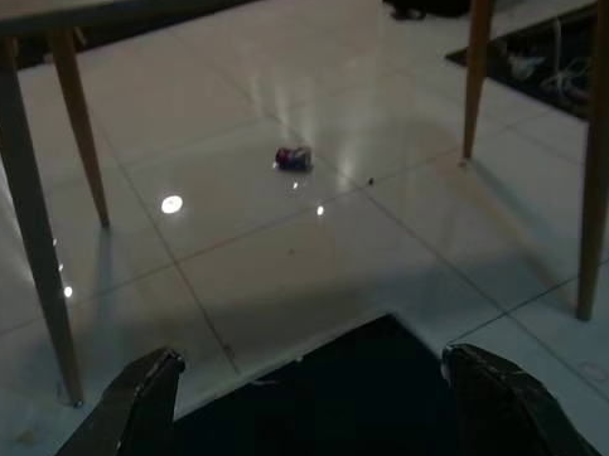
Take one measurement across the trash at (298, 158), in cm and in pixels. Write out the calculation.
True span: about 10.6 cm
Endpoints: (275, 158), (312, 158)
Apparent span = 312 - 275 = 37 px
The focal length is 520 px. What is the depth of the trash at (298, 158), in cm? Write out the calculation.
Depth = focal length * true span / apparent span = 520 * 10.6 / 37 = 149.0 cm
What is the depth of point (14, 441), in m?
0.966
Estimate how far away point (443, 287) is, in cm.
113.0
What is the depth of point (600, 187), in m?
0.869
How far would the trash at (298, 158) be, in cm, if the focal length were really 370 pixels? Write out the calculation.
Depth = focal length * true span / apparent span = 370 * 10.6 / 37 = 106.0 cm
